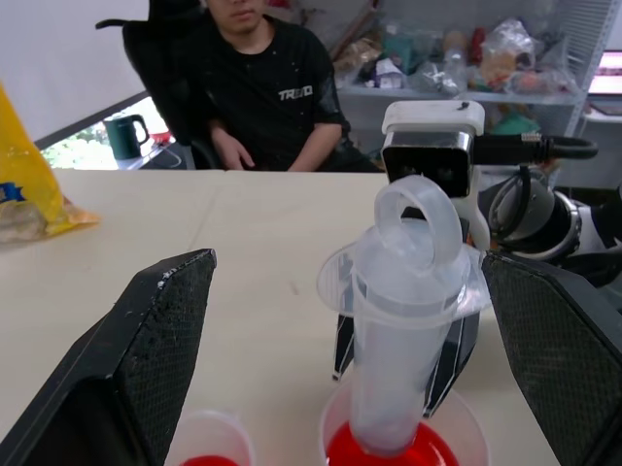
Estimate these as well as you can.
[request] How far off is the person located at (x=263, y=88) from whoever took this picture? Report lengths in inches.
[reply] Roughly 39.2 inches.
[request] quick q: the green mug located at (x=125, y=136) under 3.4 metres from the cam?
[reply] Yes.
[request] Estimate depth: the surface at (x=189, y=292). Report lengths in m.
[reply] Roughly 0.083 metres.
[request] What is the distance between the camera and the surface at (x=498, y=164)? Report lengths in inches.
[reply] Roughly 8.0 inches.
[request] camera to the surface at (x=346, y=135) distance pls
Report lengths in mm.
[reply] Roughly 1134 millimetres.
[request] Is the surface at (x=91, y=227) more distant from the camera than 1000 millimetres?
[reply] No.
